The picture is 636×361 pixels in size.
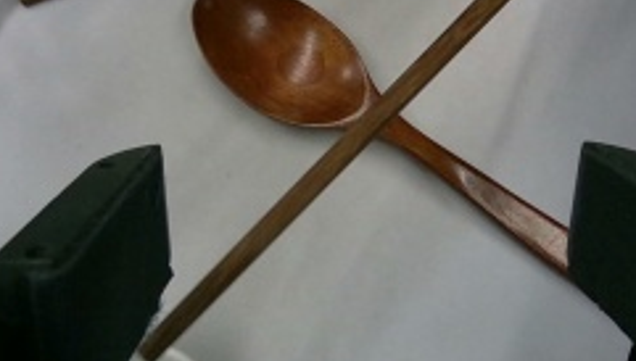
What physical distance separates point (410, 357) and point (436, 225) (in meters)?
0.043

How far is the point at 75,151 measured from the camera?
0.193 meters

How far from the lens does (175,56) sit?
0.202m

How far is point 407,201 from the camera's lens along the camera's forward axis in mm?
195

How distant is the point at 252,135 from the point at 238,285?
0.050 m

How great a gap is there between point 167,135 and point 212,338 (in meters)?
0.068

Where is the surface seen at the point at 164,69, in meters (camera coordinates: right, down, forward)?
(-0.054, -0.039, 0.201)

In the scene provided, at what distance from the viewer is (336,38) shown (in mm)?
192

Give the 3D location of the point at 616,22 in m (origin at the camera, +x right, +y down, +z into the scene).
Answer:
(0.115, -0.061, 0.215)

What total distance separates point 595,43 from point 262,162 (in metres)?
0.134

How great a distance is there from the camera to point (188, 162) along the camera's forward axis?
19.4cm

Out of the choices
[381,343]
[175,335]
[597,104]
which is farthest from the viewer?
[597,104]

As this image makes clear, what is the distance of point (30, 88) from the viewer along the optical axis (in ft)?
0.644

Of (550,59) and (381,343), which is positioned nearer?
(381,343)

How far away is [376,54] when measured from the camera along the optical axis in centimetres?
20.6

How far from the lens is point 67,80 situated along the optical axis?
198 mm

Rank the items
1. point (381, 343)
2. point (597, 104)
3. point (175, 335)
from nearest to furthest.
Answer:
point (175, 335), point (381, 343), point (597, 104)

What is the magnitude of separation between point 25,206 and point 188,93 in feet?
0.212

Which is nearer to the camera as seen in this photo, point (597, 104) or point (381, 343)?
point (381, 343)

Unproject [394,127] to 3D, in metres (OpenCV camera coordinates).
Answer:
(0.025, -0.018, 0.187)

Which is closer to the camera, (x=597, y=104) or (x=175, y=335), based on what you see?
(x=175, y=335)

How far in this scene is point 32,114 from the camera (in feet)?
0.638

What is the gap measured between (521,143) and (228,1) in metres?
0.113
